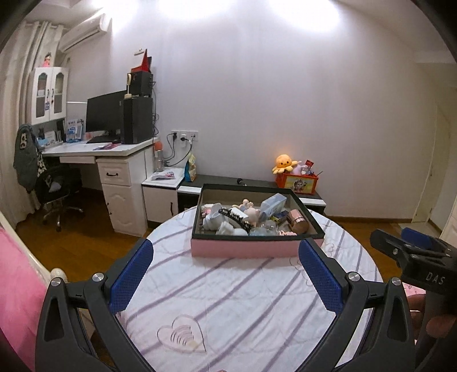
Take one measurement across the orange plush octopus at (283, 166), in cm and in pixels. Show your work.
Physical span ≈ 15.3 cm
Edges: (275, 161), (291, 171)
Span in pixels = √((291 − 275)² + (171 − 161)²) = 19 px
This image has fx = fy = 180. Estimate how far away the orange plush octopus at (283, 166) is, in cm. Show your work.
Distance = focal length × physical span / span in pixels = 180 × 15.3 / 19 = 144.9 cm
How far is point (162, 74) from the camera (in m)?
1.26
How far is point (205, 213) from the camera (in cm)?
43.5
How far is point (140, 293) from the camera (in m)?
0.23
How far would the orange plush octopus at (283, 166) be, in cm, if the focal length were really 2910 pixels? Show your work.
Distance = focal length × physical span / span in pixels = 2910 × 15.3 / 19 = 2343.3 cm
